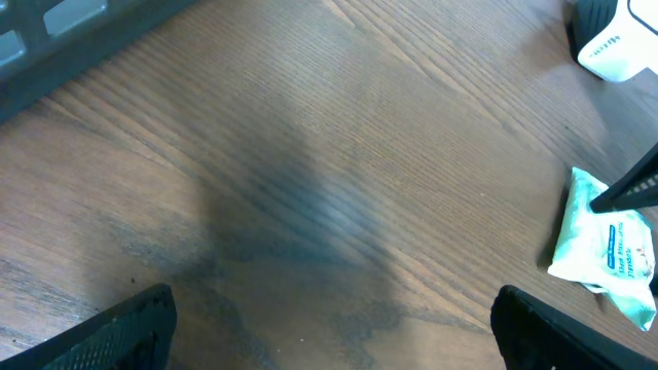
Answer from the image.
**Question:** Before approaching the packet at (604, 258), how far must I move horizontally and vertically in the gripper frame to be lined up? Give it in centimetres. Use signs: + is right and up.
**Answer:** [+20.0, -8.3]

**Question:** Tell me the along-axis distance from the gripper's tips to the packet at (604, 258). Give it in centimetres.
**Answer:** 12.4

